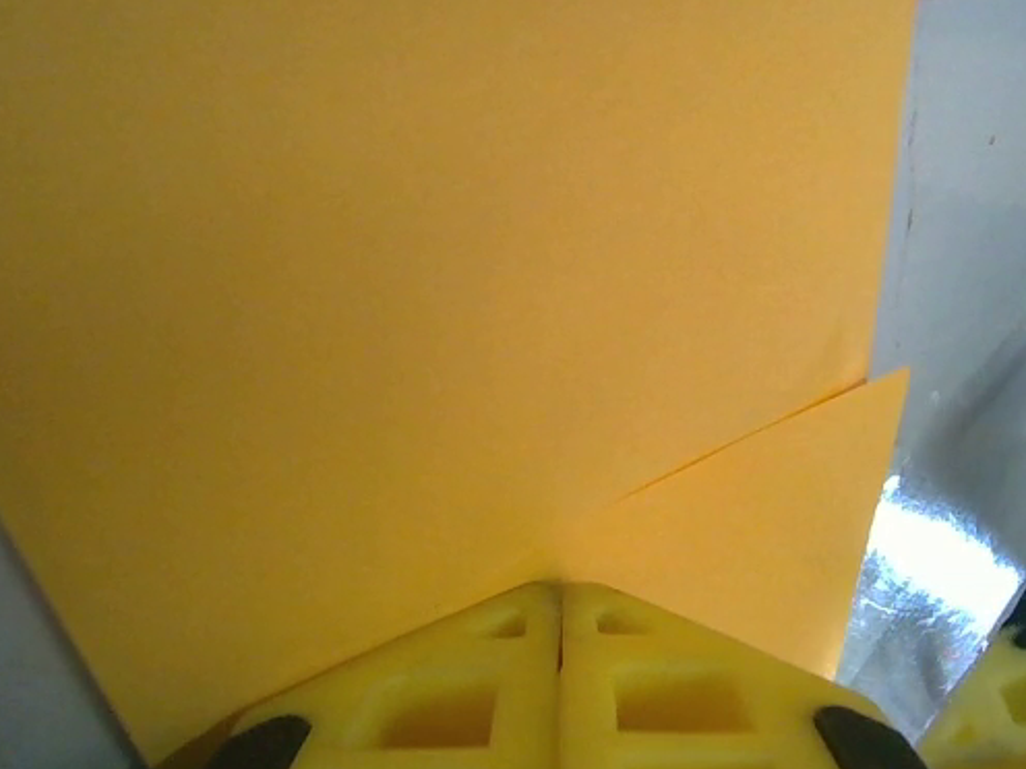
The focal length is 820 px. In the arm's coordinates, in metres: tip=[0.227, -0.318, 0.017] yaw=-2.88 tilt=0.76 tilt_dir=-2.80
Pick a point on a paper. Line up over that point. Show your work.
Paper: at (373, 195)
Going straight down, the gripper lands at: (547, 616)
Offset right in the image ≈ -0.018 m
Offset up in the image ≈ 0.053 m
Image right, in the arm's axes = (cos(yaw), sin(yaw)) = (cos(-2.88), sin(-2.88)) = (-0.966, -0.259)
Image up, in the arm's axes = (-sin(yaw), cos(yaw)) = (0.259, -0.966)
Move = offset right × image right + offset up × image up = -0.018 × (-0.966, -0.259) + 0.053 × (0.259, -0.966) = (0.031, -0.047) m
Goal = tip + move = (0.227, -0.318) + (0.031, -0.047) = (0.258, -0.365) m
Length of the move = √(0.031² + (-0.047)²) = 0.056 m
Lined up before moving (within 0.02 m)? 0.056 ≥ 0.02, so no
